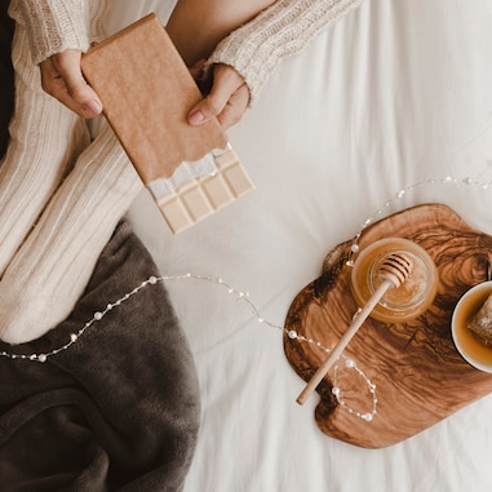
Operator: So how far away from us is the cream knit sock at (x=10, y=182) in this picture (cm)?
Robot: 98.8
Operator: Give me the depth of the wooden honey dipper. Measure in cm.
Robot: 87.7
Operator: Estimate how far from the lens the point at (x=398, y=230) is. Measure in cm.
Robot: 95.9
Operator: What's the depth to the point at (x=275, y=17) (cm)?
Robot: 88.4
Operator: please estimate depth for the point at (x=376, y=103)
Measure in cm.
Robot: 99.5
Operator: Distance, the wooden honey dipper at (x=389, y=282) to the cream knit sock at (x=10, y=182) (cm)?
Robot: 37.1
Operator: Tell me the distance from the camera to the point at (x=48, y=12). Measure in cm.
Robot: 87.4
